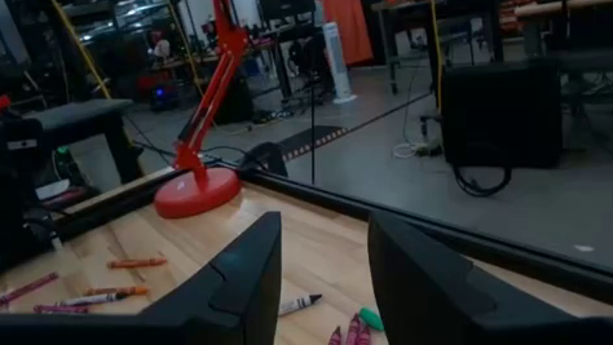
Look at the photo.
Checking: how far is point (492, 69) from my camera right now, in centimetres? 224 centimetres
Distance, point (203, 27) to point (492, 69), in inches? 143 inches
